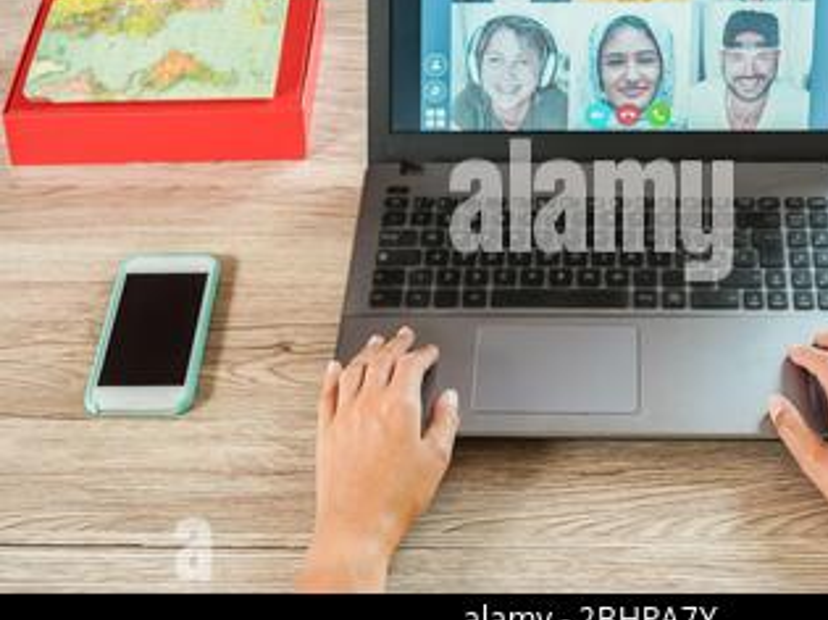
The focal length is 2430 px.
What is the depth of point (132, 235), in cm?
175.6
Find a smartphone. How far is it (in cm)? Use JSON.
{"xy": [153, 337], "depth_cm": 166.0}
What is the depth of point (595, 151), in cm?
174.6
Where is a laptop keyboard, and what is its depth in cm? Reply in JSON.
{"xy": [640, 282], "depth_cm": 168.0}
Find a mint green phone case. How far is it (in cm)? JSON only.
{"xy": [195, 342], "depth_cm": 165.8}
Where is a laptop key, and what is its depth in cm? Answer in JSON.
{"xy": [561, 300], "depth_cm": 167.1}
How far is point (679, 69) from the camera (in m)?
1.736
